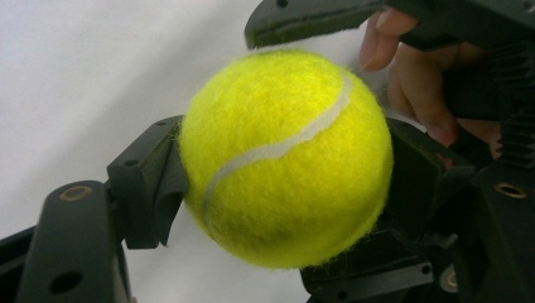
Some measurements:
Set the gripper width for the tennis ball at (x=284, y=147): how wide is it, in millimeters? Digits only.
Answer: 65
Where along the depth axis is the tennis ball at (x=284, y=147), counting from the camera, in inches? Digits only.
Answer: 2.9
